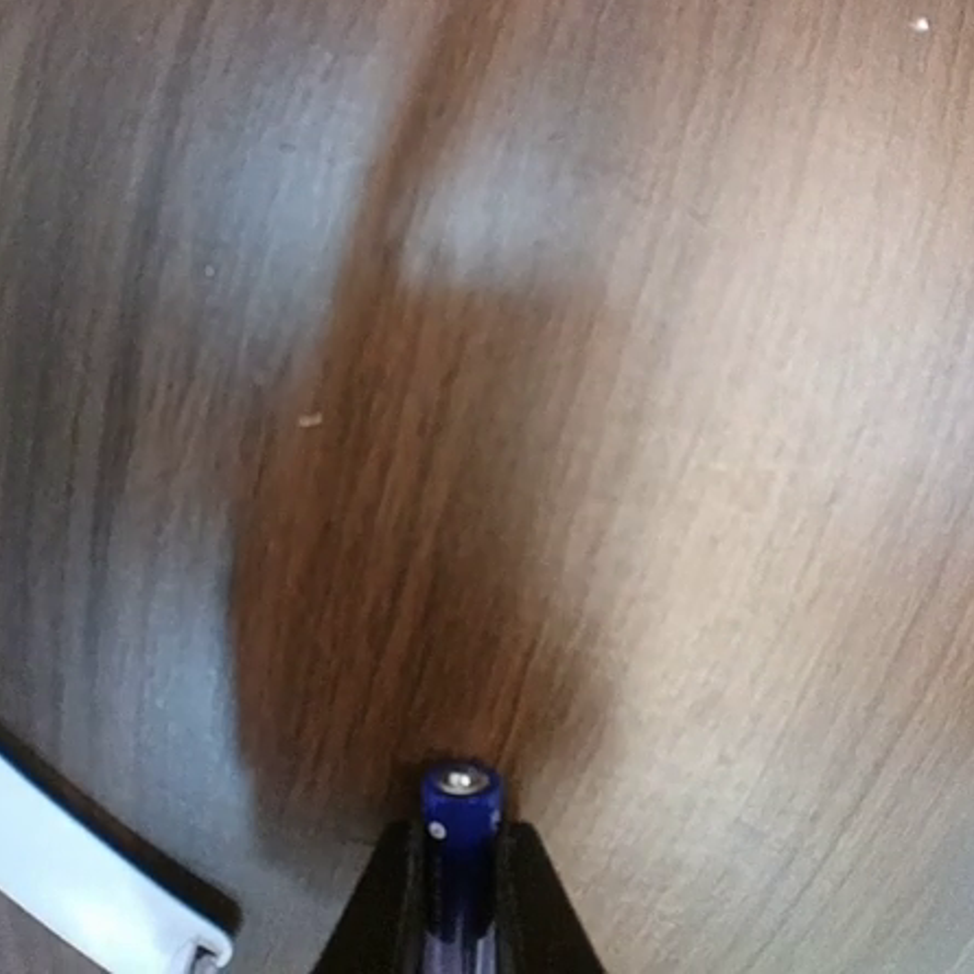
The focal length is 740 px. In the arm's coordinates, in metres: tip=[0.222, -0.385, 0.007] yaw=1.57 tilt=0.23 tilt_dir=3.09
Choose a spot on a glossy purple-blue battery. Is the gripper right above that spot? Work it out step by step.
Glossy purple-blue battery: pixel (460, 793)
Spot straight below the gripper: (460, 853)
Error right in the image ≈ 0.000 m
Error up in the image ≈ 0.014 m
Image right, in the arm's axes = (cos(yaw), sin(yaw)) = (cos(1.57), sin(1.57)) = (0.001, 1.000)
Image up, in the arm's axes = (-sin(yaw), cos(yaw)) = (-1.000, 0.001)
Move = error right * image right + error up * image up = 0.000 * (0.001, 1.000) + 0.014 * (-1.000, 0.001) = (-0.014, 0.000) m
New position = tip + move = (0.222, -0.385) + (-0.014, 0.000) = (0.208, -0.385) m
Distance to move = sqrt((-0.014)^2 + 0.000^2) = 0.014 m
Lined up (within 0.02 m)? 0.014 < 0.02, so yes
